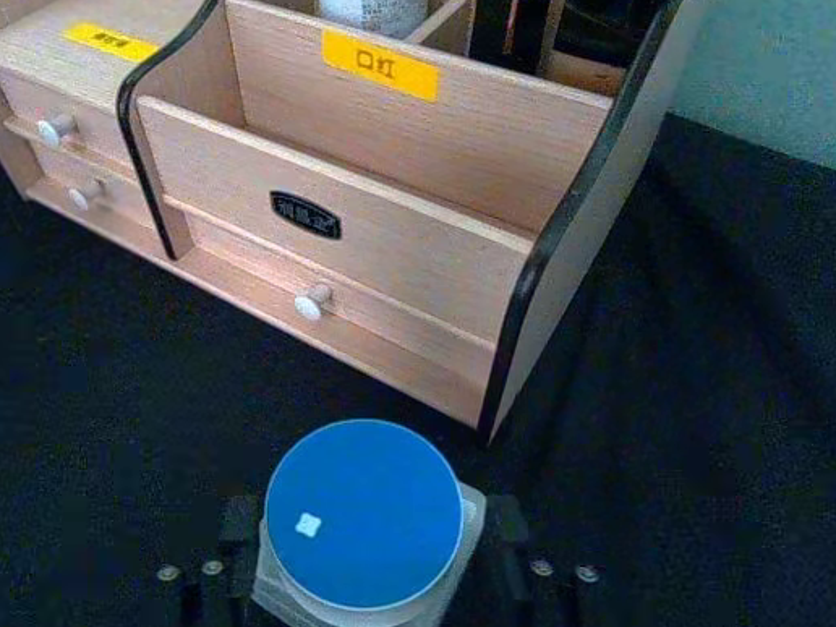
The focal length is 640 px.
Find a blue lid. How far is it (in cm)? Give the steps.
Pixel: (363, 509)
Endpoints: (266, 514), (462, 514)
Size in pixels = 462 - 266 = 196 px
True size ~ 4.5 cm
Depth = focal length * true size / size in pixels = 640 * 4.5 / 196 = 14.7 cm
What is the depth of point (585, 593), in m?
0.129
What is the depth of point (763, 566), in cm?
20.8
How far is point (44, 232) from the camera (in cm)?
32.8
